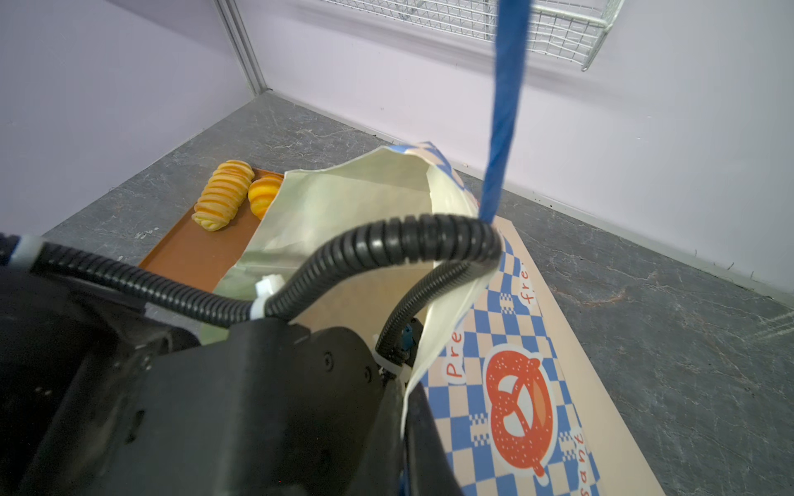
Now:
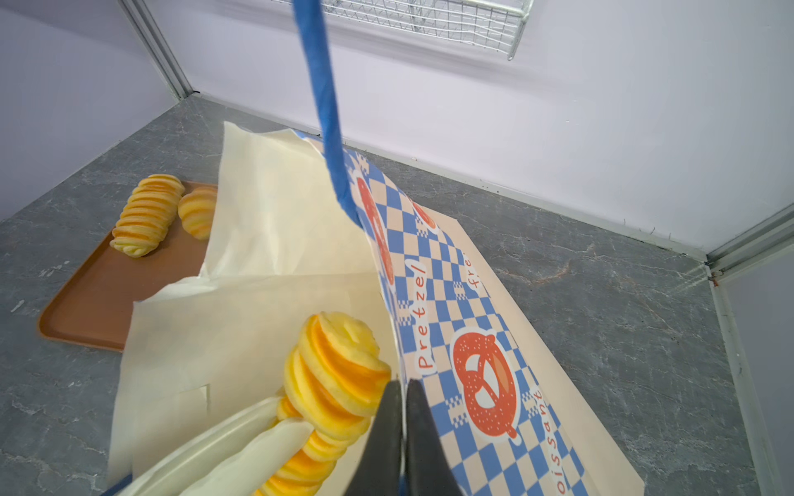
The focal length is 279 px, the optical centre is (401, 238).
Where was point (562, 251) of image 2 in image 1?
[618, 276]
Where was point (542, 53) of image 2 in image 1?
[617, 65]
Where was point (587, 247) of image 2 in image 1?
[648, 275]
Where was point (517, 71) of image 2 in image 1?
[589, 83]
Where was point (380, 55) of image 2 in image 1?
[444, 61]
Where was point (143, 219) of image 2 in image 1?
[219, 198]
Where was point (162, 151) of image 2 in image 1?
[238, 140]
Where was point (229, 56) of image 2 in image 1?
[303, 58]
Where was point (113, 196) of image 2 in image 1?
[196, 176]
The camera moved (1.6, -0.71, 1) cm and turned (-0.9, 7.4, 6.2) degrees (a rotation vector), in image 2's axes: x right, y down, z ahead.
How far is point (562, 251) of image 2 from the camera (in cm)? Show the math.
Same point in image 1: (618, 276)
Lens distortion: small
Corrected for the turn = (618, 276) rotated by (0.9, -7.4, -6.2) degrees = (567, 249)
Shift in x = 567 - 562 = 5 px, too small to triangulate
Depth: about 46.4 cm
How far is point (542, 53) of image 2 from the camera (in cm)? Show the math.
Same point in image 1: (617, 65)
Lens distortion: small, but non-square pixels can throw off triangulation
Depth: about 38.6 cm
